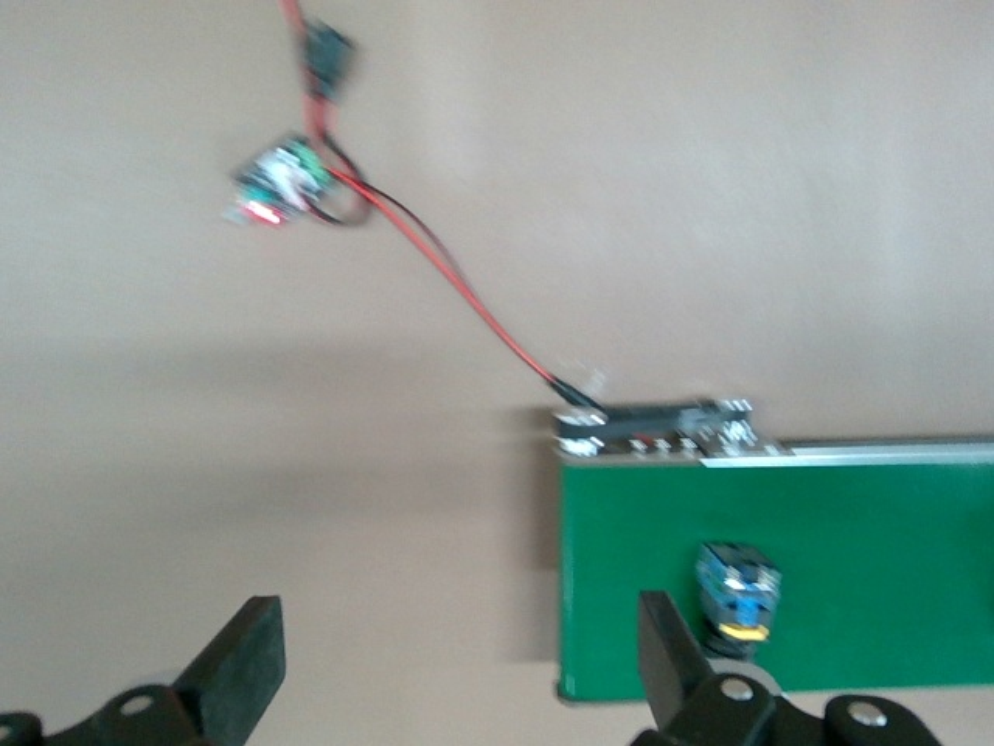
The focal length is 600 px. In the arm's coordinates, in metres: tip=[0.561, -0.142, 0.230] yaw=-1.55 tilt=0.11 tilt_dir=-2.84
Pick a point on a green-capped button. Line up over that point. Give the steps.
Green-capped button: pixel (735, 591)
Going straight down, the gripper lands at: (475, 406)
Gap right in the picture ≈ 0.142 m
Gap up in the picture ≈ -0.088 m
Picture right, in the arm's axes = (cos(yaw), sin(yaw)) = (cos(-1.55), sin(-1.55)) = (0.021, -1.000)
Picture up, in the arm's axes = (-sin(yaw), cos(yaw)) = (1.000, 0.021)
Move = gap right × picture right + gap up × picture up = 0.142 × (0.021, -1.000) + (-0.088) × (1.000, 0.021) = (-0.085, -0.144) m
Target = tip + move = (0.561, -0.142) + (-0.085, -0.144) = (0.476, -0.286) m
Length of the move = √((-0.085)² + (-0.144)²) = 0.167 m
Lined up already (within 0.02 m)? 0.167 ≥ 0.02, so no
